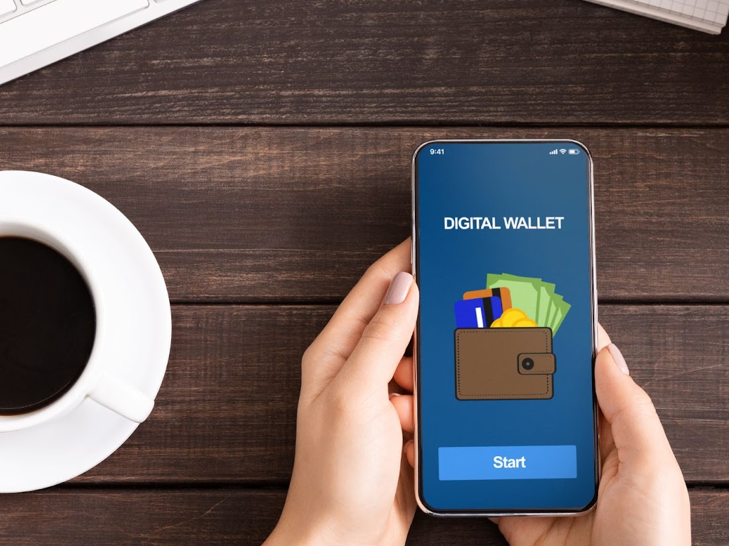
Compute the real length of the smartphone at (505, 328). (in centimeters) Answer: 15.6 centimeters
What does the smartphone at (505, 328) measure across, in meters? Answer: 0.075 meters
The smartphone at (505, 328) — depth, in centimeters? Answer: 38.0 centimeters
